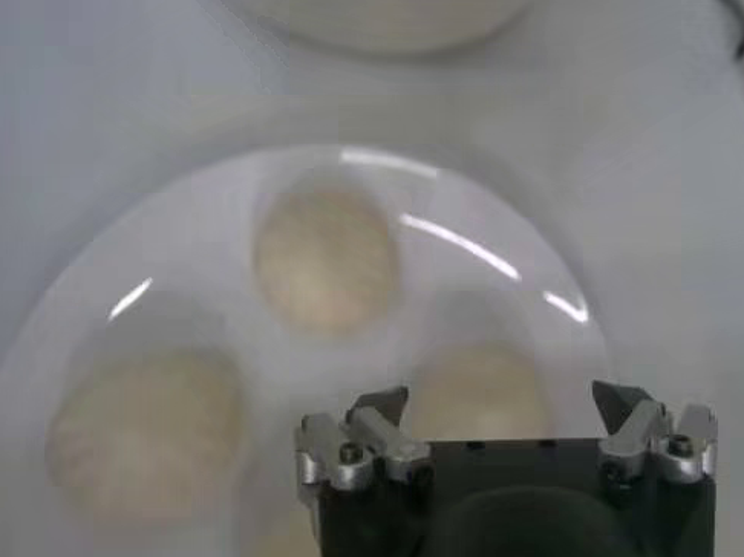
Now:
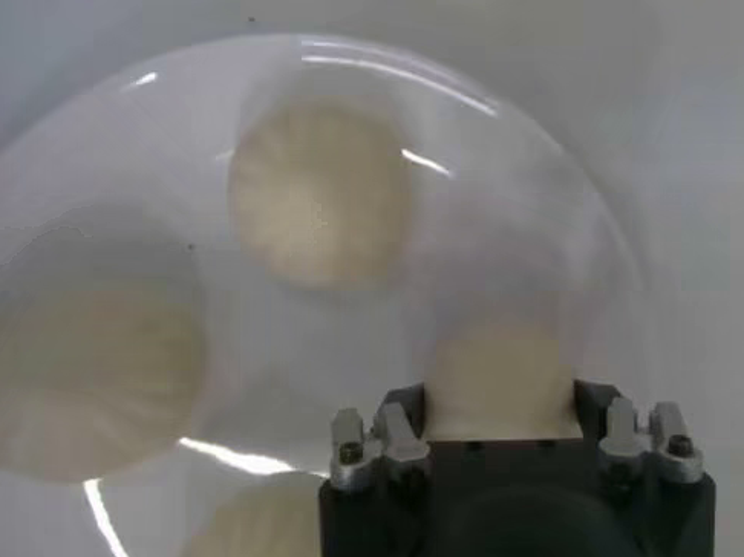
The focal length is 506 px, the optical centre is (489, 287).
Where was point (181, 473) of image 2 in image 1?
[229, 511]
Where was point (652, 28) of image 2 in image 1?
[564, 110]
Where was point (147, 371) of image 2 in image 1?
[194, 423]
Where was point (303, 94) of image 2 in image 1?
[307, 184]
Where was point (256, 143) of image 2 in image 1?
[272, 226]
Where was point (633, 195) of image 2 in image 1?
[572, 231]
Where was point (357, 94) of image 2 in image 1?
[349, 179]
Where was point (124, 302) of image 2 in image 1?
[171, 366]
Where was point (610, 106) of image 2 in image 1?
[542, 168]
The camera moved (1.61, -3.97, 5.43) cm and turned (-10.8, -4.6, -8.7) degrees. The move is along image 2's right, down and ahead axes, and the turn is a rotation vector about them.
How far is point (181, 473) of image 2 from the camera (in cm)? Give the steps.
Same point in image 1: (229, 511)
Lens distortion: small
Corrected for the turn = (229, 511) rotated by (10.8, 4.6, 8.7) degrees = (270, 365)
Shift in y = 365 - 473 = -108 px
Pixels from centre = 365 - 287 = 78 px
Depth = (focal length · move down - pixels from centre · move ahead) / shift = (506 · (-3.97) - 78 · 5.43) / (-108) = (-2008.82 - 423.54) / (-108) = -2432.36 / (-108) = 22.5 cm
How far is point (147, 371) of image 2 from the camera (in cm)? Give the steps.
Same point in image 1: (194, 423)
Lens distortion: small
Corrected for the turn = (194, 423) rotated by (10.8, 4.6, 8.7) degrees = (243, 282)
Shift in x = 243 - 147 = 96 px
Pixels from centre = 243 - 489 = -246 px
Depth = (focal length · move right - pixels from centre · move ahead) / shift = (506 · 1.61 - (-246) · 5.43) / 96 = (814.66 - (-1335.78)) / 96 = 2150.44 / 96 = 22.4 cm
